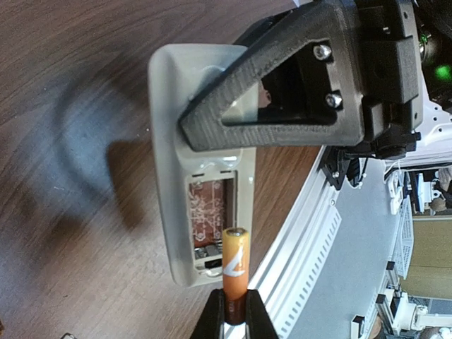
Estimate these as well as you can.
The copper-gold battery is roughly 1.0 centimetres across.
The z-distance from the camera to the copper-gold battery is 8.8 centimetres.
